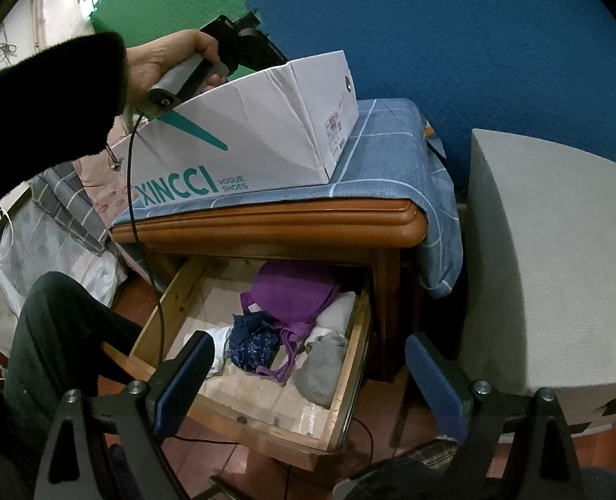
Which is more close to camera, the surface at 115,173 or the surface at 215,378?
The surface at 215,378.

the depth at the surface at 218,66?
Approx. 221mm.

Which of these two is further from the camera: the surface at 140,305, the surface at 485,176?
The surface at 140,305.

How far into the scene is the surface at 489,148, counting from the camera?
Approx. 276mm.

